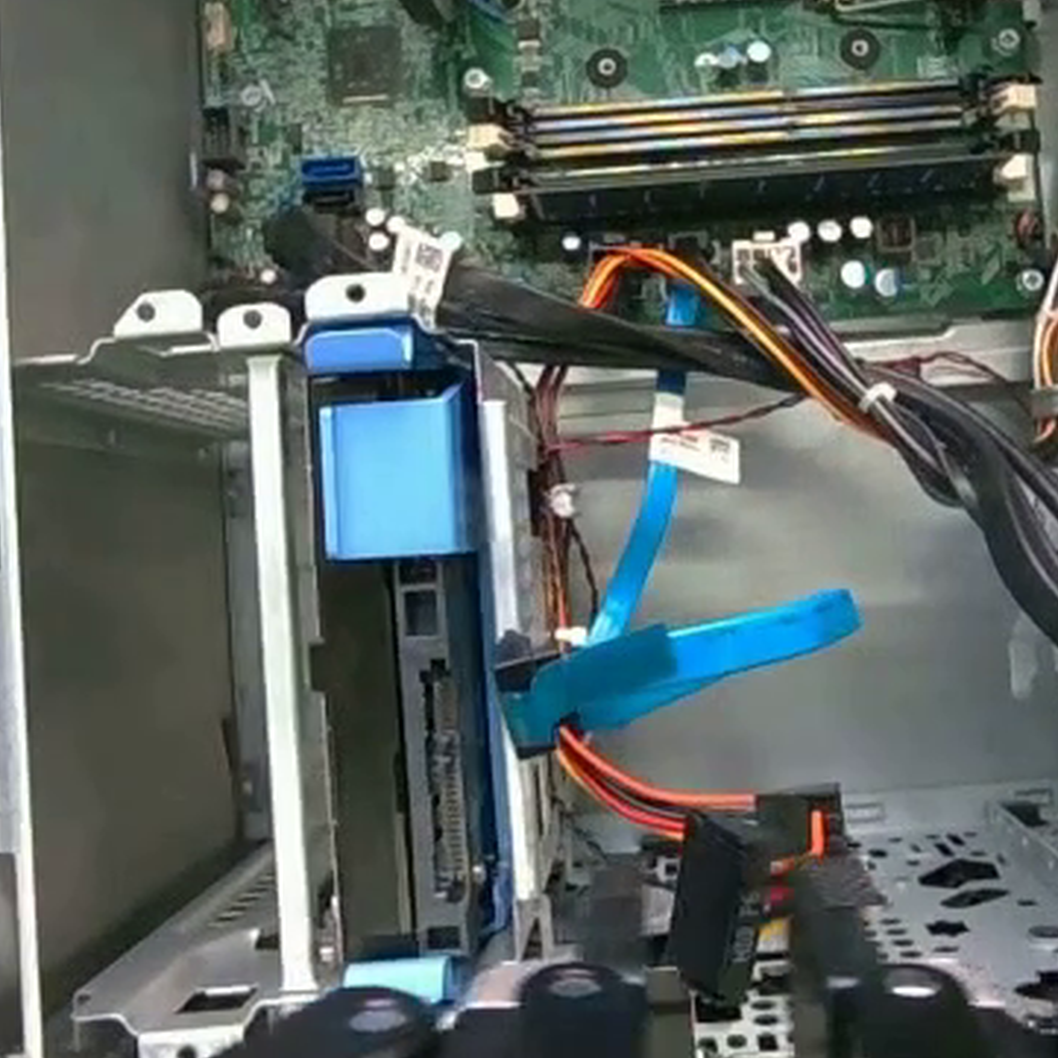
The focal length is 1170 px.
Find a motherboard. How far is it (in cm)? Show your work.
Pixel: (552, 1)
Edges: (203, 33), (1030, 33)
Apparent span = 1030 - 203 = 827 px
True span ≈ 24.3 cm
Depth = focal length * true span / apparent span = 1170 * 24.3 / 827 = 34.4 cm
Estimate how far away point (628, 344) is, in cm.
28.0
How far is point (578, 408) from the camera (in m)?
0.35
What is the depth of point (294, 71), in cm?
34.2
